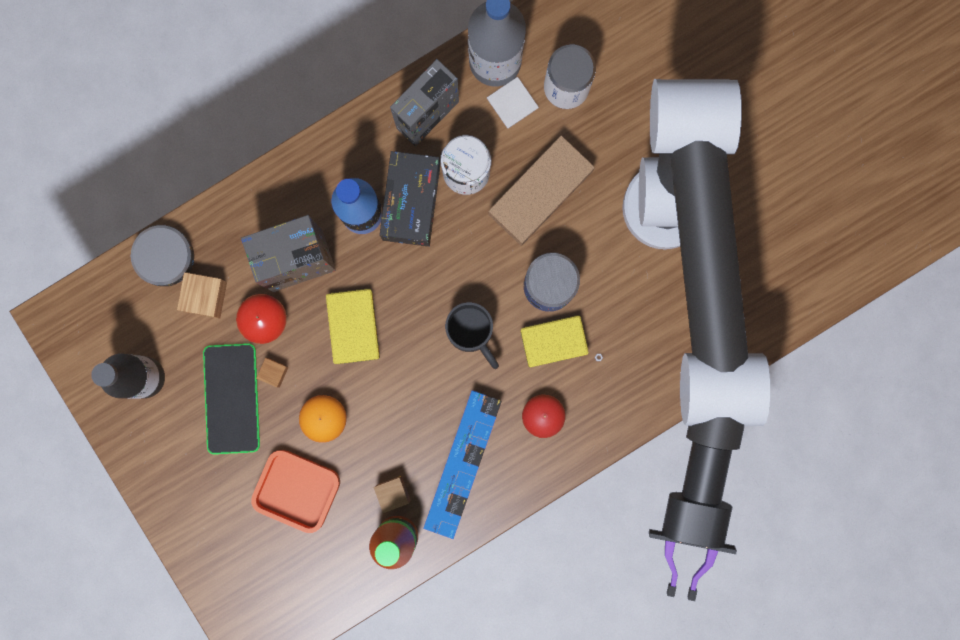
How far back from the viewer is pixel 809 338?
2.11m

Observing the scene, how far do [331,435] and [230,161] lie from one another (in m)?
0.89

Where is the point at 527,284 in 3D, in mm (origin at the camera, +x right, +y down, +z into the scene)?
(65, -48, 2002)

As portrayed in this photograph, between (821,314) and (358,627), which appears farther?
(358,627)

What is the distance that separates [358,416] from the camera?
2100 mm

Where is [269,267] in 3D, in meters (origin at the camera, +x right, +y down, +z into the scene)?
(-0.277, -0.069, 1.937)

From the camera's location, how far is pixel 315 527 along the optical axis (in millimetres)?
2060

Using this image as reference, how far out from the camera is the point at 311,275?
2.07m

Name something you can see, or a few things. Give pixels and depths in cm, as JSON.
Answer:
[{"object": "tile", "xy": [512, 102], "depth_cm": 211.9}, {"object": "bottle", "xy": [129, 376], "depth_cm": 193.4}]

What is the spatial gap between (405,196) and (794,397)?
1.03 meters

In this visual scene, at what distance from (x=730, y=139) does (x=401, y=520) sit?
68.6cm

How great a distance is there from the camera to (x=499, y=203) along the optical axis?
6.797ft

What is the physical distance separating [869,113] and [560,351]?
56.6 cm

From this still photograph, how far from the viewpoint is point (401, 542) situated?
6.294 feet

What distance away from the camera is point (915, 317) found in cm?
274.6

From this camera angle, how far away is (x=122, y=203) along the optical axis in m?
2.75

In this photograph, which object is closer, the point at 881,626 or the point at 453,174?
the point at 453,174

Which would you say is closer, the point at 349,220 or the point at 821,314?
the point at 349,220
